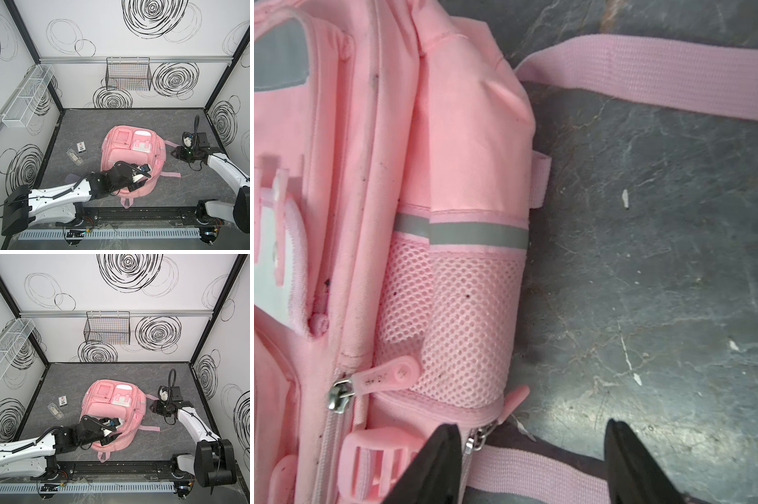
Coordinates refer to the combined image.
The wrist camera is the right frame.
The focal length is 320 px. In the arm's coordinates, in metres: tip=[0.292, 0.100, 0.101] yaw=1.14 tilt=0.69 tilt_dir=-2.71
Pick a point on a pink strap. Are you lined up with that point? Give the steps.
Pink strap: at (529, 470)
Where the gripper would land if it went straight down: (617, 348)
Error right in the image ≈ -0.056 m
Error up in the image ≈ -0.084 m
Image right, in the arm's axes = (cos(yaw), sin(yaw)) = (cos(1.14), sin(1.14)) = (0.418, 0.909)
Image up, in the arm's axes = (-sin(yaw), cos(yaw)) = (-0.909, 0.418)
Move = error right × image right + error up × image up = -0.056 × (0.418, 0.909) + (-0.084) × (-0.909, 0.418) = (0.053, -0.086) m
Goal = tip + move = (0.292, 0.100) + (0.053, -0.086) = (0.345, 0.014) m
Length of the move = √(0.053² + (-0.086)²) = 0.101 m
Lined up (within 0.02 m)? 0.101 ≥ 0.02, so no
